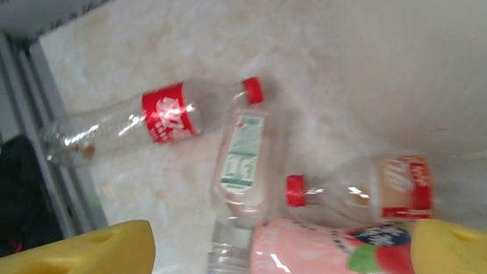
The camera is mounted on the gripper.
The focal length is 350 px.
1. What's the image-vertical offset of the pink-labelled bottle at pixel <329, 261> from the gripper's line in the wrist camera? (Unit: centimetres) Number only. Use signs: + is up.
-15.3
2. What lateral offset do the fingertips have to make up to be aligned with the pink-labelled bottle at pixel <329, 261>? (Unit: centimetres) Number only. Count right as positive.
3.8
